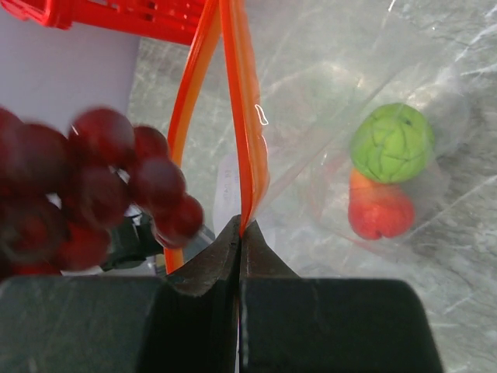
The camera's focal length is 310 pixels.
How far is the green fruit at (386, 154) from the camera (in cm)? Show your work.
Actual size ~ 6.9 cm
Edges: (369, 178), (418, 112)
Size in the image = sqrt((418 - 369)**2 + (178 - 112)**2) = 82 px
Distance from the camera = focal length * actual size / size in the image = 310 * 6.9 / 82 = 26.1 cm
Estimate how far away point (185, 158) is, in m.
0.568
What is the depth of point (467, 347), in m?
0.294
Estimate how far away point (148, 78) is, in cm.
63.3
